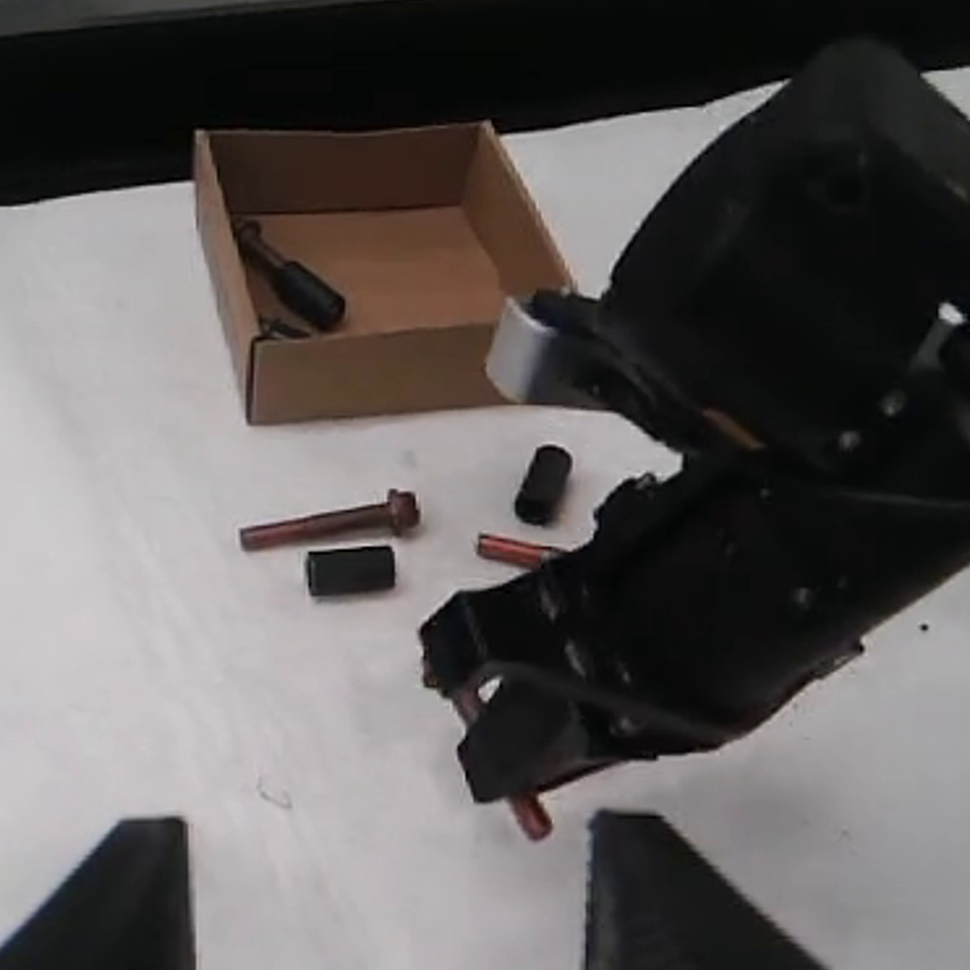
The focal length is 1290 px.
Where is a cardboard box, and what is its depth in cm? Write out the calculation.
Pixel: (403, 380)
Edges: (211, 280), (564, 256)
Span in pixels = √((564 - 211)² + (280 - 256)²) = 354 px
True span ≈ 15.9 cm
Distance from the camera = focal length × true span / span in pixels = 1290 × 15.9 / 354 = 57.9 cm
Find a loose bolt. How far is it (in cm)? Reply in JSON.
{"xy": [325, 529], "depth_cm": 51.5}
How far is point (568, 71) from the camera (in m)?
0.788
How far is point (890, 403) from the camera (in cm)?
26.0
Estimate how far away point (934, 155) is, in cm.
23.9
